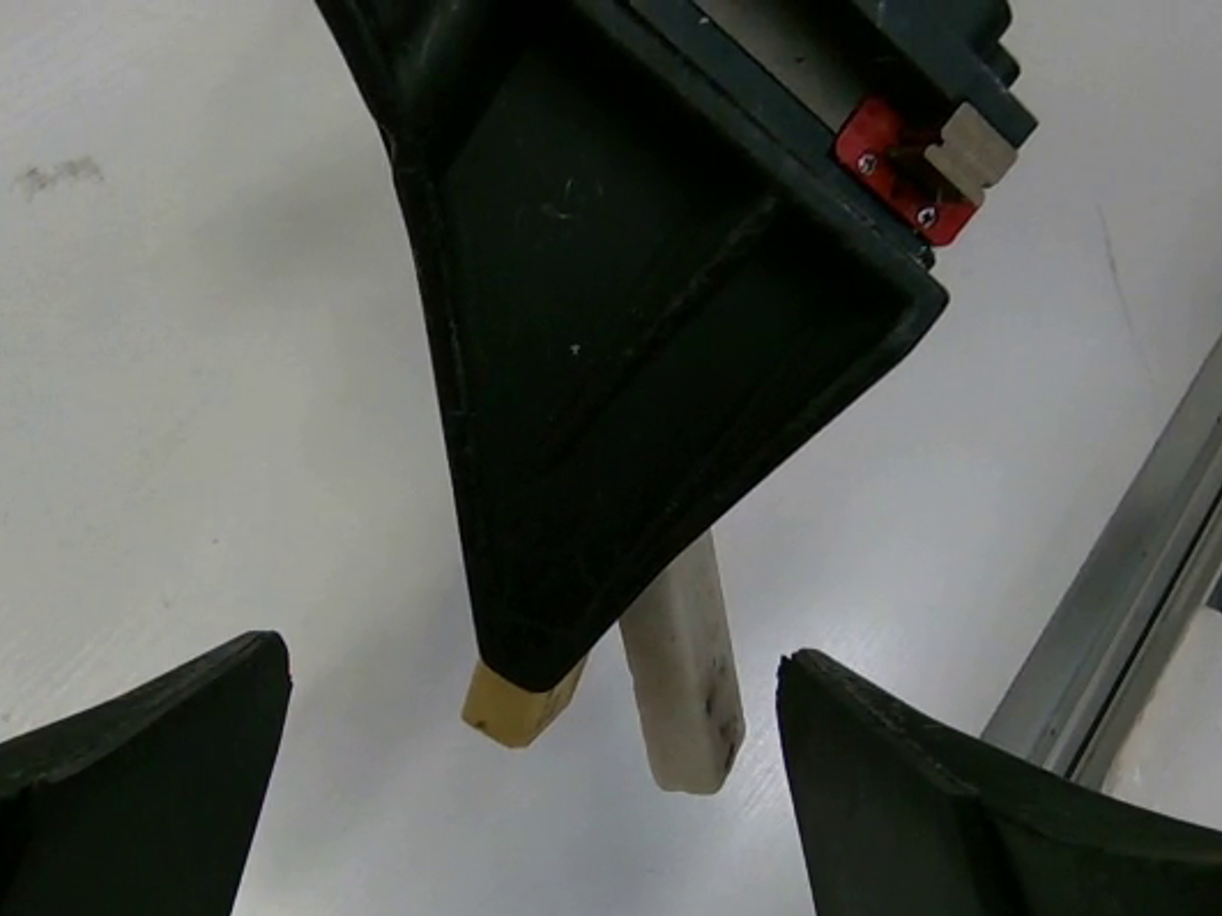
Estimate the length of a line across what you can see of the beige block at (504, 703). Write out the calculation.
Real size ≈ 1.8 cm
Edges: (463, 703), (567, 705)
Size in the image = √((567 − 463)² + (705 − 703)²) = 104 px
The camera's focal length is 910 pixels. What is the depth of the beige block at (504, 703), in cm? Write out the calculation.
Distance from the camera = focal length × real size / size in the image = 910 × 1.8 / 104 = 15.8 cm
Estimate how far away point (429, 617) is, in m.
0.305
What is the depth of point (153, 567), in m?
0.285
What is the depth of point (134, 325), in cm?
29.9
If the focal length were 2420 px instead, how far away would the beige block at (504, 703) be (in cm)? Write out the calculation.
Distance from the camera = focal length × real size / size in the image = 2420 × 1.8 / 104 = 41.9 cm
